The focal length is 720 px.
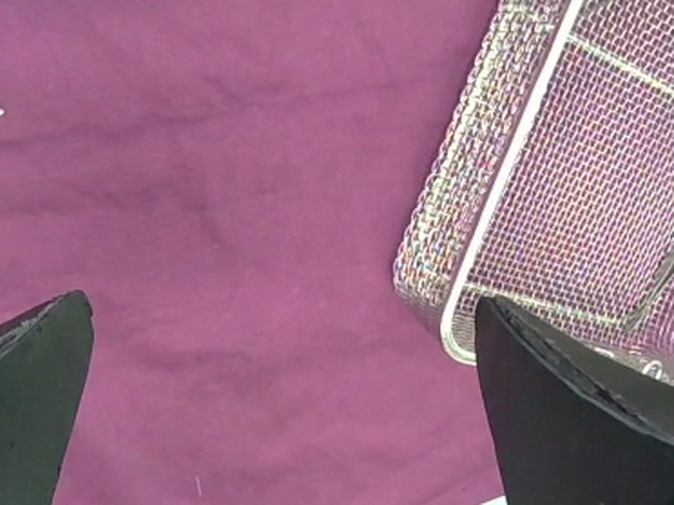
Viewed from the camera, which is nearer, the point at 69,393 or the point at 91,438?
the point at 69,393

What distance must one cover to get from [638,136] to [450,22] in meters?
0.163

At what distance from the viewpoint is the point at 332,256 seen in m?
0.386

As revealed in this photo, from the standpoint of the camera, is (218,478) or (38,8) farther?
(218,478)

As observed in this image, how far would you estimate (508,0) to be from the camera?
36.7 centimetres

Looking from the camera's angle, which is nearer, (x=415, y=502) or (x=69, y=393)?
(x=69, y=393)

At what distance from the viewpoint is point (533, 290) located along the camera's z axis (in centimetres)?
46.0

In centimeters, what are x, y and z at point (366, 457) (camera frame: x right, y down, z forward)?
(1.8, 12.7, 44.9)

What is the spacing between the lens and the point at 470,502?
506 mm

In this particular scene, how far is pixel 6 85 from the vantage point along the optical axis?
0.288 meters

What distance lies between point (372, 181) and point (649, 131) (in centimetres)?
19.8

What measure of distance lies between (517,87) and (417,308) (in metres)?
0.122

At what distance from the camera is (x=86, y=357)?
146mm

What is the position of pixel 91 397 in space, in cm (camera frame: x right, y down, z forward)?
(-12.3, 7.2, 35.3)

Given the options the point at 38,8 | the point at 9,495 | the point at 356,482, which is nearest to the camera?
the point at 9,495

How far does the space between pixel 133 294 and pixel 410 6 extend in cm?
19.8

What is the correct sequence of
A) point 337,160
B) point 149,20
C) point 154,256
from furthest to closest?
point 337,160, point 154,256, point 149,20

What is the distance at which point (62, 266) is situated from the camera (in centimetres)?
32.5

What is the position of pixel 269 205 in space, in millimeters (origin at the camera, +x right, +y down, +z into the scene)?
(-35, -24, 359)

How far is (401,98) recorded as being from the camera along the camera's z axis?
0.371 metres

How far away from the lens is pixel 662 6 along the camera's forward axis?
424mm

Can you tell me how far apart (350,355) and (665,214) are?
0.243 metres

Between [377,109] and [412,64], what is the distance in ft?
0.097
